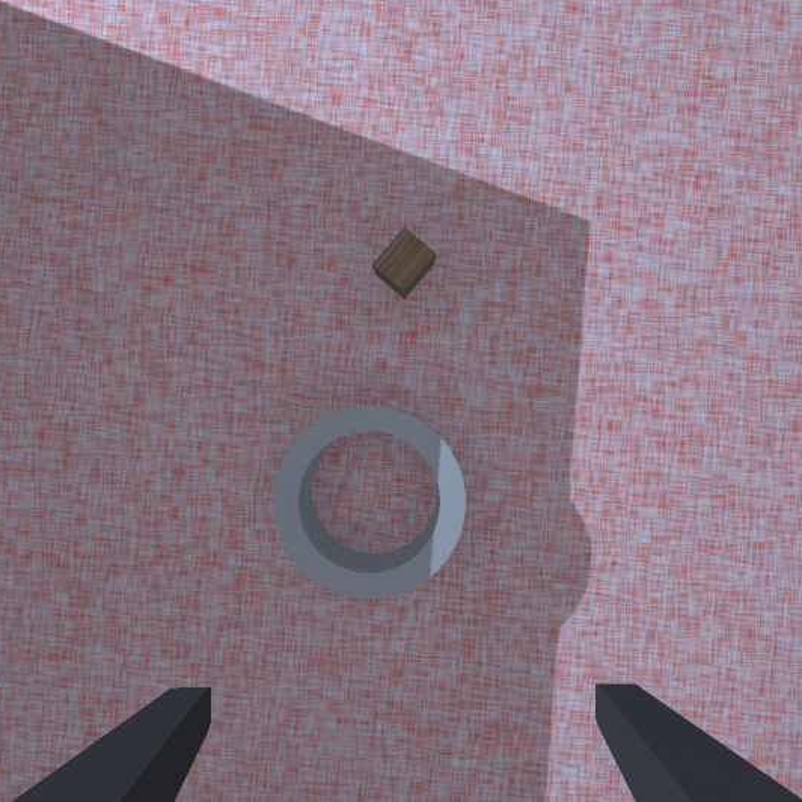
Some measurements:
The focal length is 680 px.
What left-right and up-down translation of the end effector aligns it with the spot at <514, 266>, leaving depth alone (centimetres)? 6.8 cm right and 12.5 cm up in the gripper's frame.
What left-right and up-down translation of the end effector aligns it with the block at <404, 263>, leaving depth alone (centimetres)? 0.2 cm right and 12.2 cm up in the gripper's frame.
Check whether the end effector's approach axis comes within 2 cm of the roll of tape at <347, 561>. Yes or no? No
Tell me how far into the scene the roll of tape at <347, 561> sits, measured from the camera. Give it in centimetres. Somewhere near 37.8 cm.
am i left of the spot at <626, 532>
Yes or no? Yes
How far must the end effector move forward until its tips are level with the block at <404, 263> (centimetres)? Looks like 26.9 cm.
